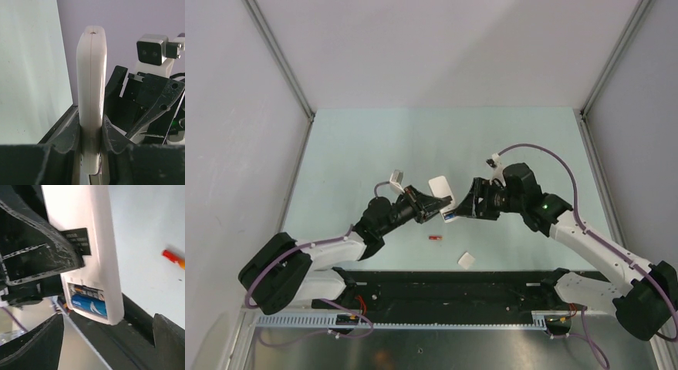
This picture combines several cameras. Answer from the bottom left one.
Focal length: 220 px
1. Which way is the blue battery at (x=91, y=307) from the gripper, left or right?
left
